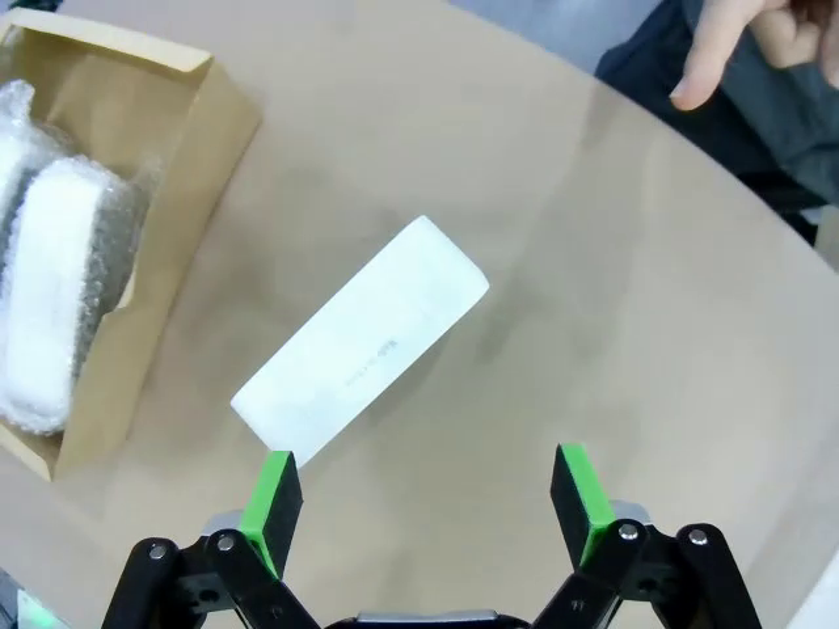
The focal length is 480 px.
For a two-finger grasp, how wide is the bare clock @ <362, 342> in mm? Answer: 47
How far does the bare clock @ <362, 342> extend at its longest in mm? Answer: 130
Let me know the depth of the wrapped clocks @ <51, 261>. [mm] Answer: 197
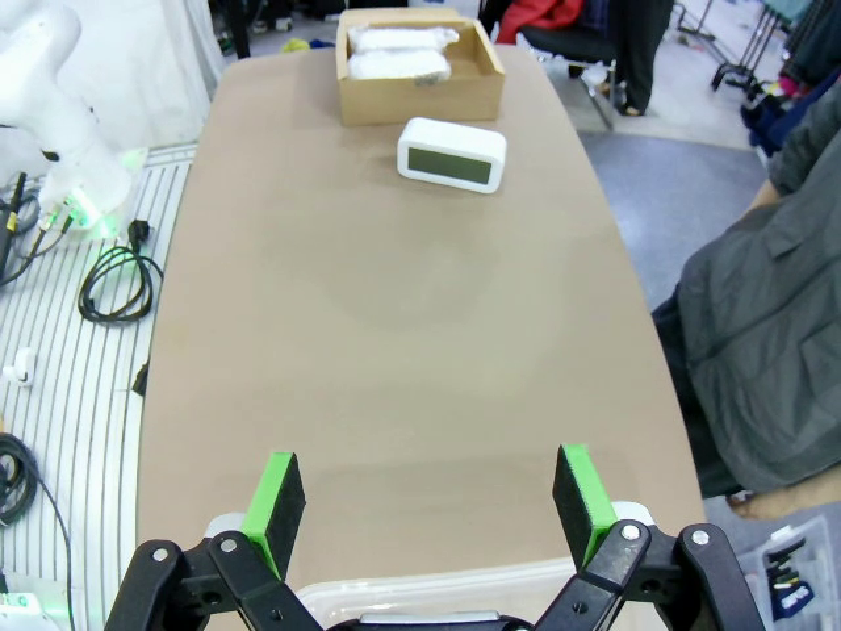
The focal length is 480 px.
Let me know the depth of the bare clock @ <451, 154>. [mm] Answer: 575
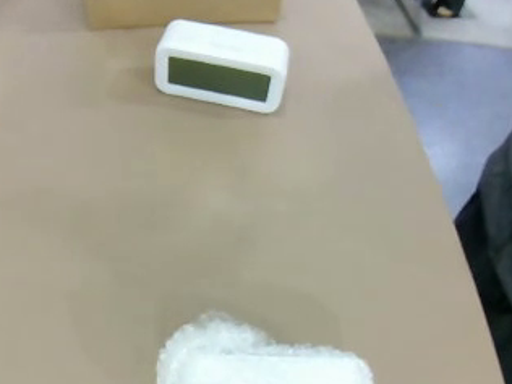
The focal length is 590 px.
Let me know the depth of the unwrapped clock @ <221, 64>. [mm] Answer: 574
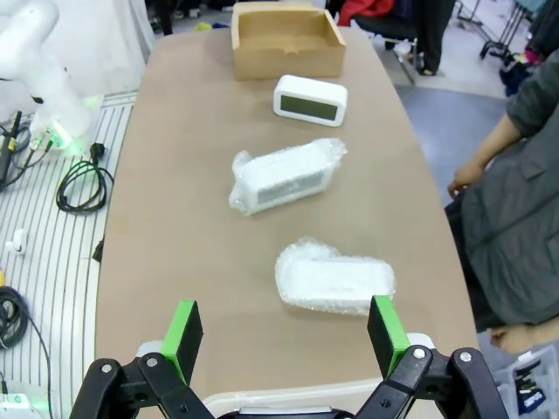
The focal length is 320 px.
Let me know the depth of the bare white clock @ <310, 99>. [mm] Answer: 558
